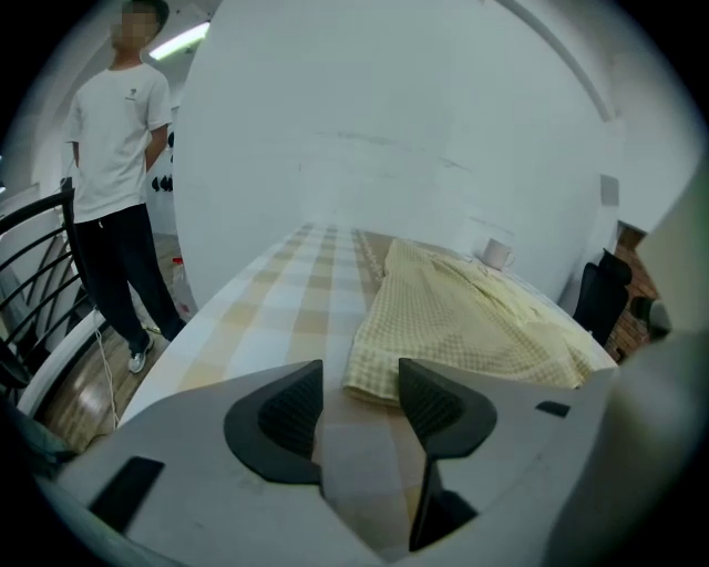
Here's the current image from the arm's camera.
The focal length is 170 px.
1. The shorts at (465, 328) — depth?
Approx. 143 mm
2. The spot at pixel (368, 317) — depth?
Approx. 148 mm
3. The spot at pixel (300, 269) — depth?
Approx. 234 mm
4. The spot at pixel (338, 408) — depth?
Approx. 90 mm
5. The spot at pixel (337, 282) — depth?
Approx. 221 mm
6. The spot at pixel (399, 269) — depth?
Approx. 237 mm
